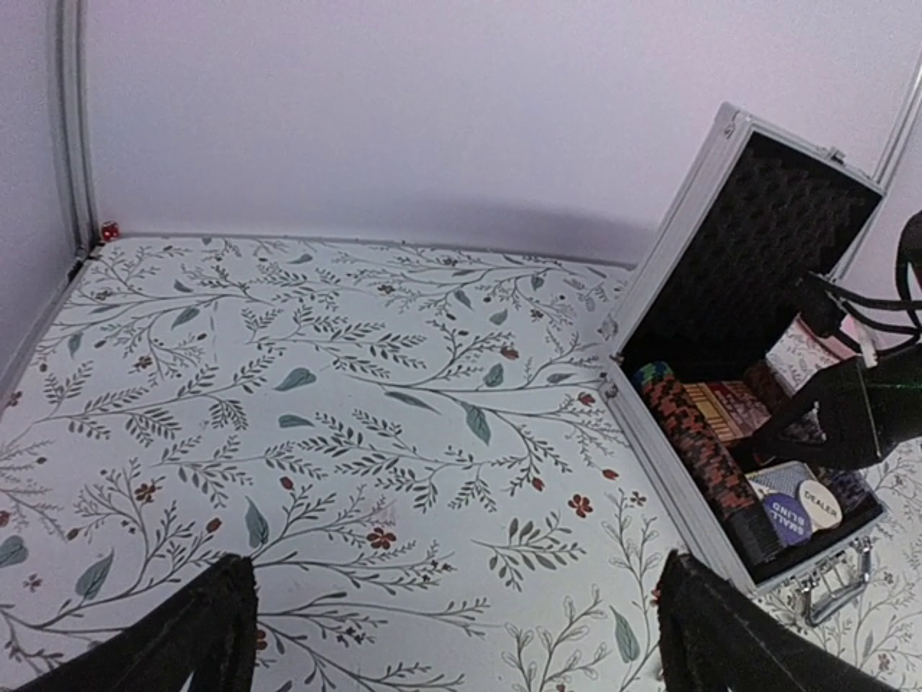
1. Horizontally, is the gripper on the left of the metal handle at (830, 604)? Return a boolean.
true
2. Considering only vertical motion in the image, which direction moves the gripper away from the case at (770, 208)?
down
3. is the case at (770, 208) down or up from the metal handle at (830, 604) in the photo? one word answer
up
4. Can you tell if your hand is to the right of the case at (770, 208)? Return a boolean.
false
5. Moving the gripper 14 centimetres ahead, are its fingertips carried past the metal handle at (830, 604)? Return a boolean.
true
